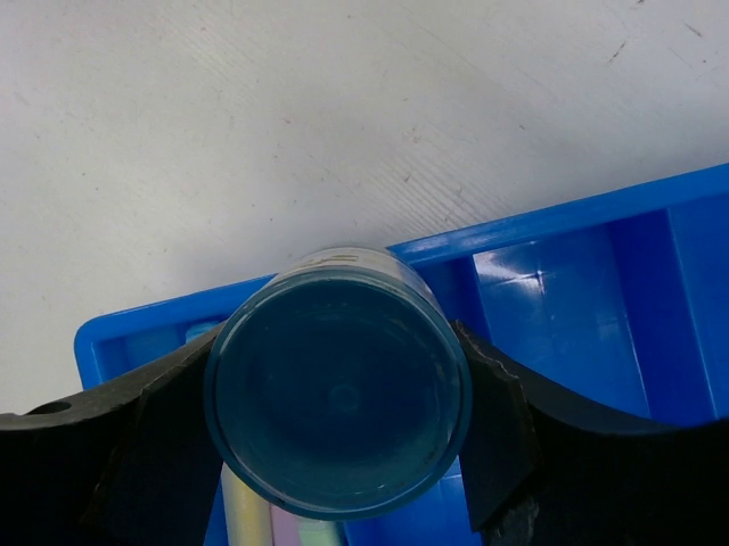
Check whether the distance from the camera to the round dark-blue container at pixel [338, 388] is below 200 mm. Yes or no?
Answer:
yes
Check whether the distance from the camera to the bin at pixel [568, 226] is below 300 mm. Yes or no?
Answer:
yes
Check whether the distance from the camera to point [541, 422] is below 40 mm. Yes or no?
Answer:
no
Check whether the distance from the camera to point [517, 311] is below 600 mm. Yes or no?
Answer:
yes
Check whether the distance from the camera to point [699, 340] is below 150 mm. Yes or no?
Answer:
no
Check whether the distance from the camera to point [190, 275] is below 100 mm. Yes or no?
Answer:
no
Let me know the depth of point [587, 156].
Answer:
240 mm
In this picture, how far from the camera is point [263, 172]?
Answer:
260 mm
